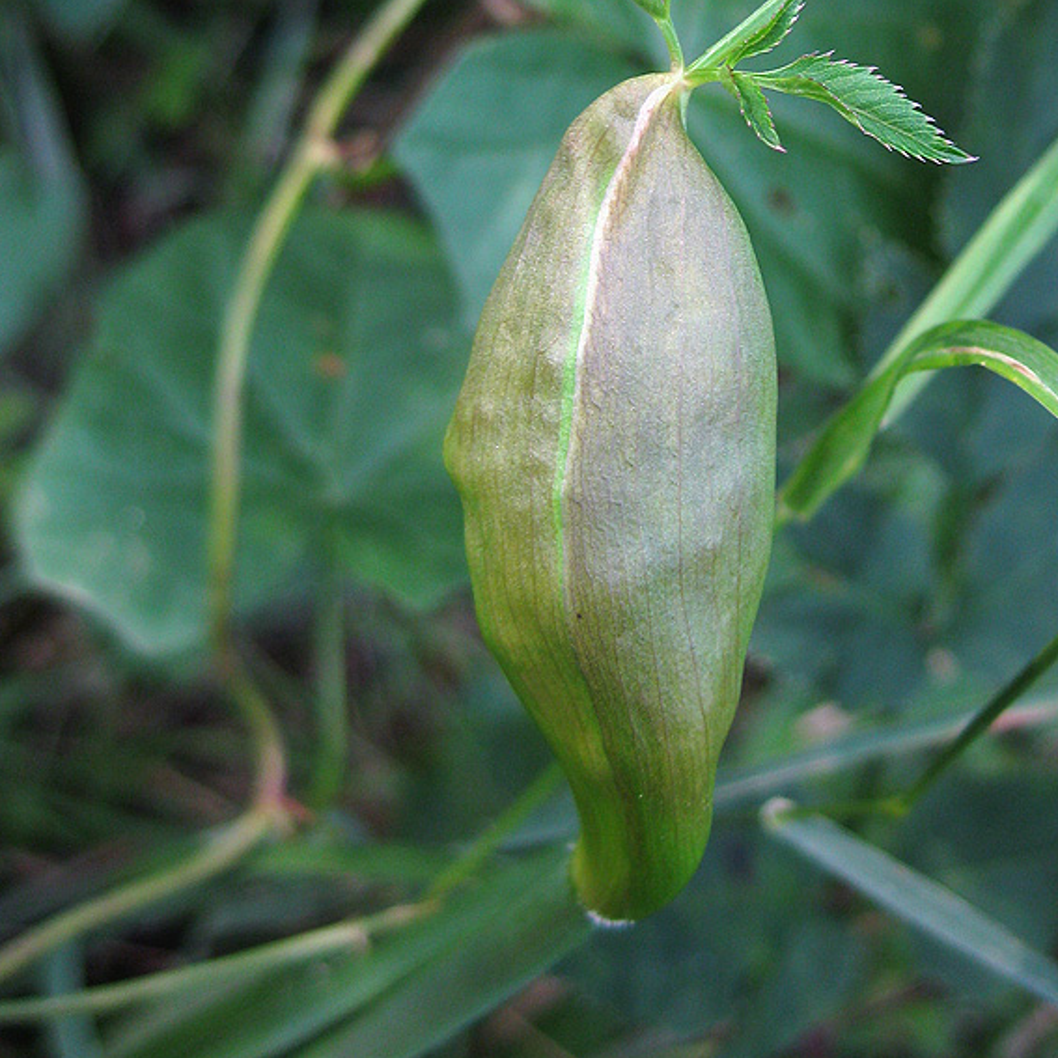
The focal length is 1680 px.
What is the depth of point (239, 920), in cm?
22.2
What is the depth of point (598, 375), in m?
0.107
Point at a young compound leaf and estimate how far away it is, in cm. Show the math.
Position in the image: (864, 105)
Opposite edges: (739, 77), (974, 159)
Size in pixels = √((974 − 739)² + (159 − 77)²) = 249 px
True size ≈ 1.7 cm
Depth = focal length × true size / size in pixels = 1680 × 1.7 / 249 = 11.5 cm
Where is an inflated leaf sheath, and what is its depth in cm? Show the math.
Position in the image: (626, 478)
Opposite edges: (626, 83), (626, 911)
Size in pixels = 911 − 83 = 828 px
True size ≈ 5.4 cm
Depth = focal length × true size / size in pixels = 1680 × 5.4 / 828 = 11.0 cm
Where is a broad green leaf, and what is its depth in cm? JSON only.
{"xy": [321, 1001], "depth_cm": 16.3}
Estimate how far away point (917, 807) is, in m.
0.198
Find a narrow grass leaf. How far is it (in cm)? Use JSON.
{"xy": [954, 719], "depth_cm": 16.6}
